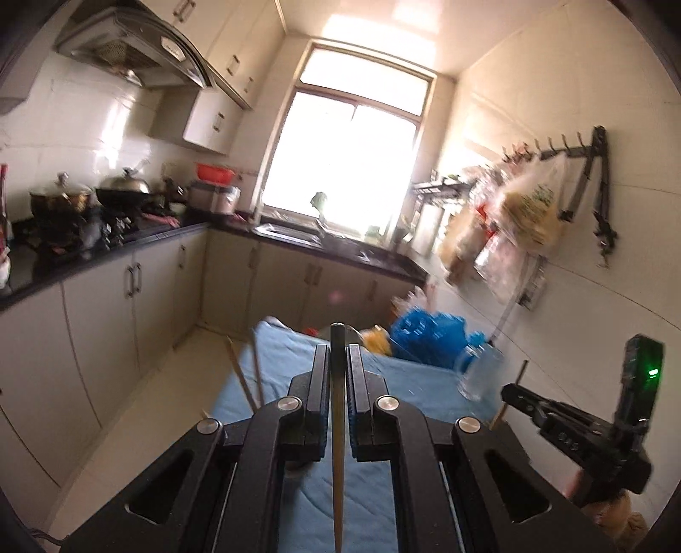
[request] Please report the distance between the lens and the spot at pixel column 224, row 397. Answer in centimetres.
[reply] 40.6 centimetres from the camera.
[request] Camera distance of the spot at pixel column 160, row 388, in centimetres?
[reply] Depth: 105.4 centimetres.
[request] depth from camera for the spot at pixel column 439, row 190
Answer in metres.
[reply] 1.440 metres, roughly.
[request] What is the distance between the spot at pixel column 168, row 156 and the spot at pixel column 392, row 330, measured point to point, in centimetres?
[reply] I get 184.0 centimetres.
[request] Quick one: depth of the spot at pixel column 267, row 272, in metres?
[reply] I'd estimate 1.597 metres.
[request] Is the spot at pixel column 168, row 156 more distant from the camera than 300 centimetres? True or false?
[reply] False.
